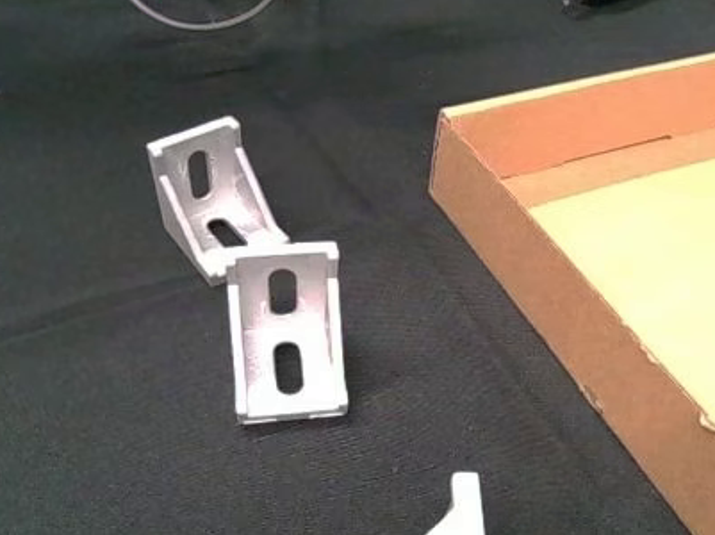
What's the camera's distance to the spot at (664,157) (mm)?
Approximately 338 mm.
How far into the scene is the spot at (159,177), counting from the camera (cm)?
The depth is 25.9 cm.
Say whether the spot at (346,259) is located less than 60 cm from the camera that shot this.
yep
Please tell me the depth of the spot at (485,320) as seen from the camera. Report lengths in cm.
About 26.1 cm.
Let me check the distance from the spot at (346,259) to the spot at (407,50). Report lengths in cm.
Somewhere around 16.7 cm.
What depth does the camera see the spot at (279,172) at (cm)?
Somewhere near 31.4 cm.
